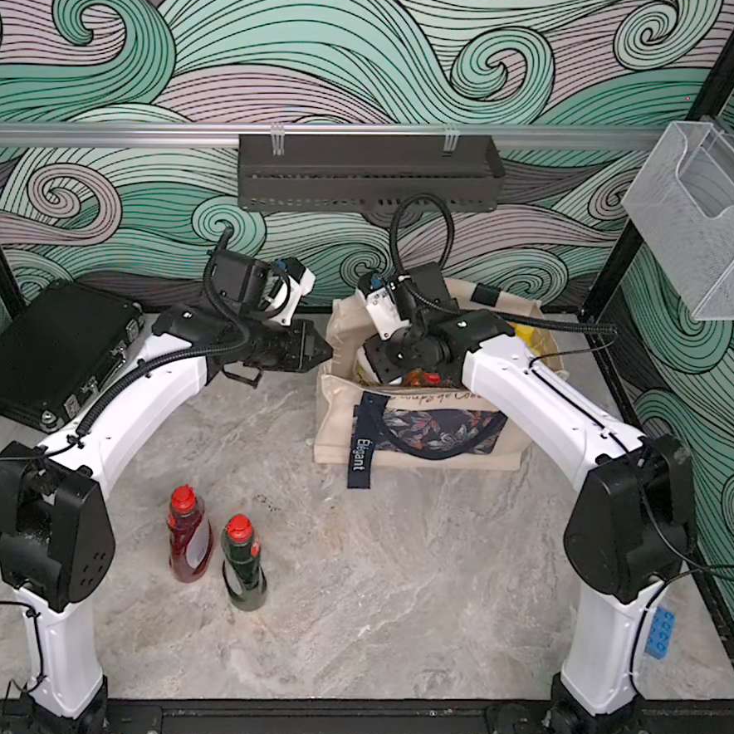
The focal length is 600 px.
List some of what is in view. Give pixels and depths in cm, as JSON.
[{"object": "dark green bottle red cap", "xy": [245, 579], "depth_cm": 76.4}, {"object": "red liquid bottle red cap", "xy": [191, 542], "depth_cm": 79.5}, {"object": "black case", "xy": [38, 345], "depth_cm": 119.9}]
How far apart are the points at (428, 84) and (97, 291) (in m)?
0.714
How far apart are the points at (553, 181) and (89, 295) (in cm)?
88.9
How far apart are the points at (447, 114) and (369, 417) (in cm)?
50.8
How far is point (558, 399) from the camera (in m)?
0.562
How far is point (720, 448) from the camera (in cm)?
92.8
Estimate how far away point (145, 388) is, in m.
0.564
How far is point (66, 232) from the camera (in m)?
1.138
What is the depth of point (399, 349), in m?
0.783
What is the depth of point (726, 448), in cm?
91.4
